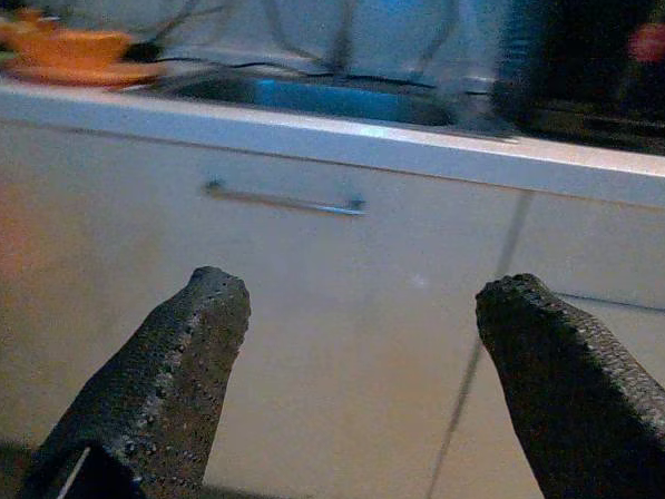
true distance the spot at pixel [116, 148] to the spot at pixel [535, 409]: 0.568 m
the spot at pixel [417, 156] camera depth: 0.500 m
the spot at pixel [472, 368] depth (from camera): 0.622 m
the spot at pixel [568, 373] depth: 0.072 m
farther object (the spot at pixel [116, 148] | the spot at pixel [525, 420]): the spot at pixel [116, 148]
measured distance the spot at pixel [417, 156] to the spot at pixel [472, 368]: 0.311 m
